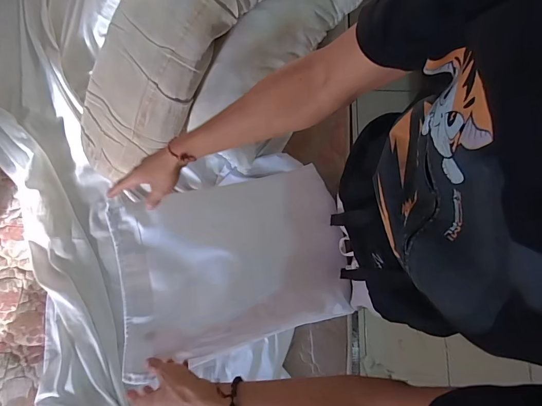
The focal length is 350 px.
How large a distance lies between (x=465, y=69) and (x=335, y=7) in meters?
0.70

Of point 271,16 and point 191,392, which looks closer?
point 191,392

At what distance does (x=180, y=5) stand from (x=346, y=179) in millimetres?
465

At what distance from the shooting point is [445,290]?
1.046 ft

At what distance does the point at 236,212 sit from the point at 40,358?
58.4 cm

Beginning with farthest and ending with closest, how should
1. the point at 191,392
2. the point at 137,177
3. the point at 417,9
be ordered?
the point at 137,177, the point at 191,392, the point at 417,9

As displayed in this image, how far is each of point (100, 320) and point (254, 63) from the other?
695 mm

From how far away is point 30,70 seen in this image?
91.8 centimetres

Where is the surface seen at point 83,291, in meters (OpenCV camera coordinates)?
(-0.449, 0.212, 0.833)

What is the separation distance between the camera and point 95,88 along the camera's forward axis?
0.77 meters

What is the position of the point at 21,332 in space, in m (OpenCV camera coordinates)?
(-0.588, 0.305, 0.822)

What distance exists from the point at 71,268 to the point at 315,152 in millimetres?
673

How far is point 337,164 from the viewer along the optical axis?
37.15 inches

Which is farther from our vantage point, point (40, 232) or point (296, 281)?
point (40, 232)

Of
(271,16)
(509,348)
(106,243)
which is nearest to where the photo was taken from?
(509,348)

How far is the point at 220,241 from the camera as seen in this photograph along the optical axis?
0.68 m

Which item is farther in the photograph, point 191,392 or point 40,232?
point 40,232

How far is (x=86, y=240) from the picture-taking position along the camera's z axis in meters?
0.86

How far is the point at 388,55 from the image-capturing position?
1.060ft

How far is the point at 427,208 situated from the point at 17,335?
3.077ft

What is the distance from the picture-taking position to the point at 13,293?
83.9cm

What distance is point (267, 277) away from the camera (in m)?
0.68

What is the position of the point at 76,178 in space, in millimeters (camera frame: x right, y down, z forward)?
(-505, -64, 907)
